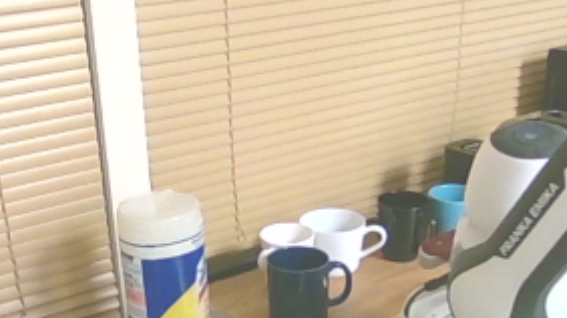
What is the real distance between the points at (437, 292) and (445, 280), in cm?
1.6
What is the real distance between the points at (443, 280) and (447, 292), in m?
0.018
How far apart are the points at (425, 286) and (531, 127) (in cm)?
18.4
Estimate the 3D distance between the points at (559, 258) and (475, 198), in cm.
16.8
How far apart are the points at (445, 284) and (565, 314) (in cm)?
16.7
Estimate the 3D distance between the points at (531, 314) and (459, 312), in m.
0.069
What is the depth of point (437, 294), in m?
0.818
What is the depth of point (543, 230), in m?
0.589
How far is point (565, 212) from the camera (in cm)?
56.8
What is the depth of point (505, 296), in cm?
63.8
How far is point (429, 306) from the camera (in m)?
0.812
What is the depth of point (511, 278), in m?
0.629
